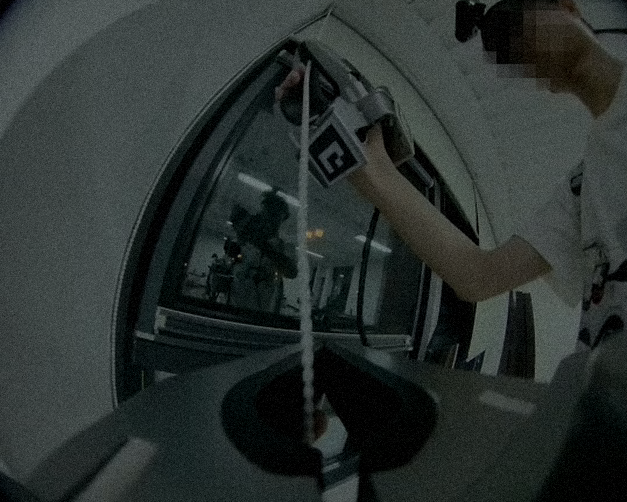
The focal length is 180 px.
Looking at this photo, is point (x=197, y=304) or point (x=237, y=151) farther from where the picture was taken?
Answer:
point (x=237, y=151)
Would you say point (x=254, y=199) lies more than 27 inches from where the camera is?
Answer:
no
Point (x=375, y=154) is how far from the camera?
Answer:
7.0 inches
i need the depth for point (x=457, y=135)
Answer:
35.3 inches
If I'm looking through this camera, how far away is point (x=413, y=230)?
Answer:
7.7 inches
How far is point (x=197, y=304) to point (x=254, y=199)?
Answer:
8.9 inches
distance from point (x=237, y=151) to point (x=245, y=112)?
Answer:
4.0 inches
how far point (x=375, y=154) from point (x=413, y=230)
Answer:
3.9 inches
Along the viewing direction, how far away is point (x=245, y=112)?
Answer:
12.8 inches
